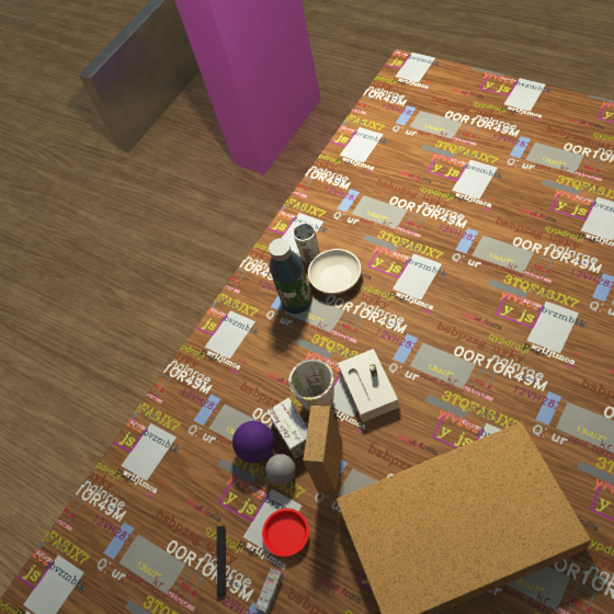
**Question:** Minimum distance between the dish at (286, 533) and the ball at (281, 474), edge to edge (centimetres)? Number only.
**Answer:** 3.1

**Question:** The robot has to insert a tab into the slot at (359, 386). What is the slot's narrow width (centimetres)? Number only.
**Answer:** 1.3

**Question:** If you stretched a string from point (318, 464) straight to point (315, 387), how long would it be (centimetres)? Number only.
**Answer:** 18.4

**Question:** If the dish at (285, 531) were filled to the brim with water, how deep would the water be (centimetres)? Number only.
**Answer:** 0.9

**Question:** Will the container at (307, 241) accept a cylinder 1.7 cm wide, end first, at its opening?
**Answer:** yes

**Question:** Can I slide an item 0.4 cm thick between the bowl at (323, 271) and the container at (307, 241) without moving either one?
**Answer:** yes

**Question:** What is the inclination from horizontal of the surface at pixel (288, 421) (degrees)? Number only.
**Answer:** 0

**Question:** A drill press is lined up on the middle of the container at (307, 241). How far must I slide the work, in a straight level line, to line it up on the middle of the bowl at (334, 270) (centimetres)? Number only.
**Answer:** 6.5

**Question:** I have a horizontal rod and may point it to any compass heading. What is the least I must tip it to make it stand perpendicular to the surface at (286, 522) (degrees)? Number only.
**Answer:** 89

